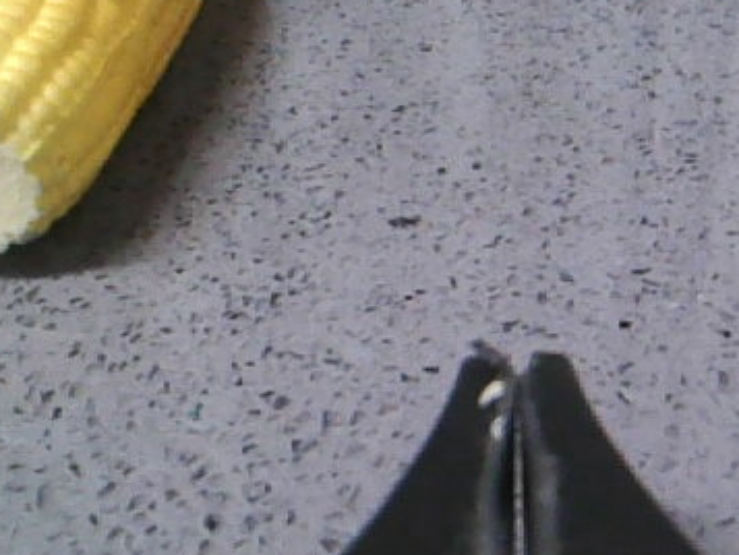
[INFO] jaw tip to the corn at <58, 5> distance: 12.8 centimetres
